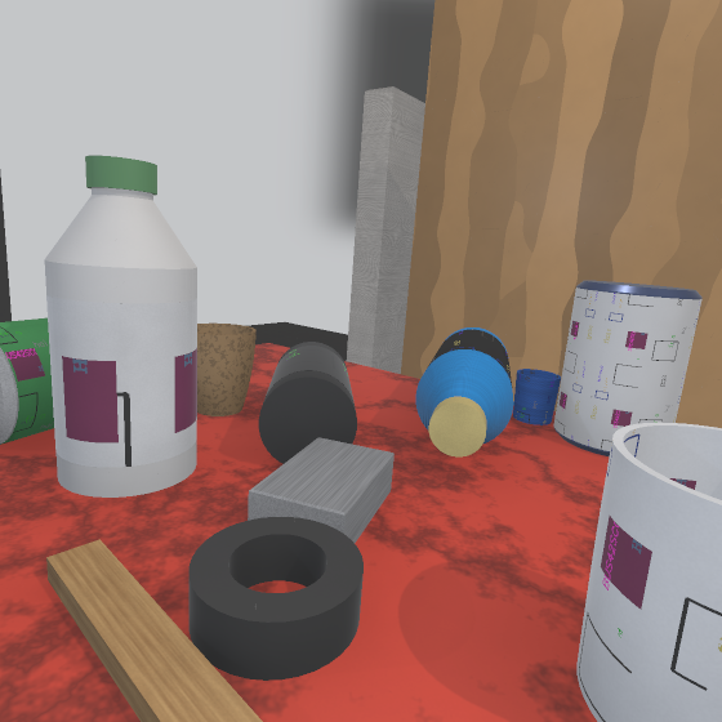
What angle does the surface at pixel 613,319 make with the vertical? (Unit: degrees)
0°.

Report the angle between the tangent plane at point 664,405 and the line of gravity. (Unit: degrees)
0°.

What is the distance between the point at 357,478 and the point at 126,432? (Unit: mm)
107 mm.

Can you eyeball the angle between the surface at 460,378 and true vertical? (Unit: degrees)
64°.

